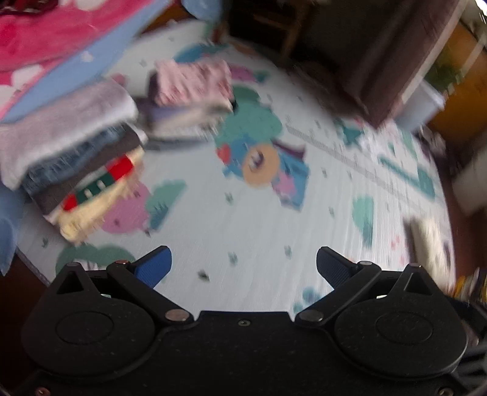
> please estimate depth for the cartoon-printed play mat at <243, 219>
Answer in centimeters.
53.7
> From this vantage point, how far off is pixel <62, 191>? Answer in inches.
11.5
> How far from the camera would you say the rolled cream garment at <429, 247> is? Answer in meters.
0.590
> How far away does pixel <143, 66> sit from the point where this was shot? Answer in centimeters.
66.4
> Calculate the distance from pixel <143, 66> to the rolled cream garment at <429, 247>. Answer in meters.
1.205
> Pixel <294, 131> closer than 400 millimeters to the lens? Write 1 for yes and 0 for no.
0
